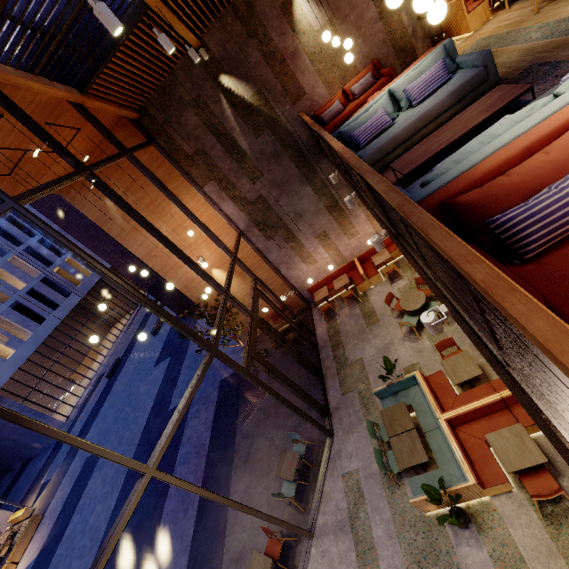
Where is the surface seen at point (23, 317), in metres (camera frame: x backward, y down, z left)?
(-25.05, 2.94, 22.97)

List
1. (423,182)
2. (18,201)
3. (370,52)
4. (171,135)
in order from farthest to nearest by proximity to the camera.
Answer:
(171,135) → (370,52) → (18,201) → (423,182)

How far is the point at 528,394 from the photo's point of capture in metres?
1.72

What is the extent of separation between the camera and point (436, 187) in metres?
2.22

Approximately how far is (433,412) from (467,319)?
4882 mm

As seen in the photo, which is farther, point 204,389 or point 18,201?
point 204,389

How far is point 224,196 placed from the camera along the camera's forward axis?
1012 centimetres

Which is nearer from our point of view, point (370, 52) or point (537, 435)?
point (537, 435)

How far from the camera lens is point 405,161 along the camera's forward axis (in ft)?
13.2

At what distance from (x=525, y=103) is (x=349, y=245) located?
25.6 feet

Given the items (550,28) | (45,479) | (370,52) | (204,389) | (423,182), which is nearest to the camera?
(423,182)

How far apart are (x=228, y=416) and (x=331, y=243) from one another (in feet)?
27.7

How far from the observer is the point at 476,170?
6.65 ft

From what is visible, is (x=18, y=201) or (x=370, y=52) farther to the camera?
(x=370, y=52)

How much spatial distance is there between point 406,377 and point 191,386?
5032mm

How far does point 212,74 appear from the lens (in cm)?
815

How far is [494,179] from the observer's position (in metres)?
2.00

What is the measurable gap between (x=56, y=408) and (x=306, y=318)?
32.8m

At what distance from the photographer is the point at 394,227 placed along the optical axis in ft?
11.0

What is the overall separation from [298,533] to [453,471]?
12.2 ft

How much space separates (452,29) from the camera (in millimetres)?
7395

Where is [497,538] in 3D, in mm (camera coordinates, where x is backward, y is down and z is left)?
(-4918, 4388, -3681)

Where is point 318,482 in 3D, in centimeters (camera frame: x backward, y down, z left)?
(-743, 516, -89)
